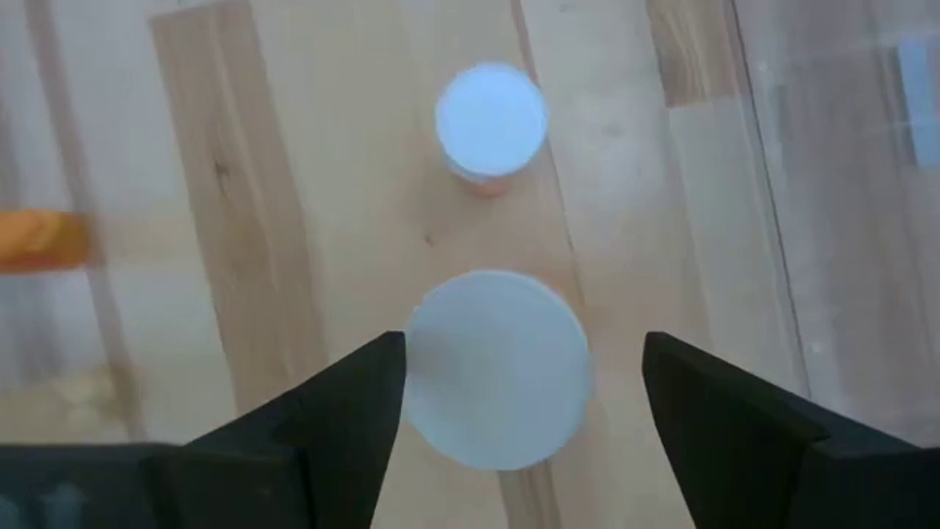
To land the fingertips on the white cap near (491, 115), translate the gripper 0.6 cm left, 5.0 cm up and 2.5 cm forward.
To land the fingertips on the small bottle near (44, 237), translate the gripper 15.8 cm left, 0.8 cm up and 5.9 cm forward.
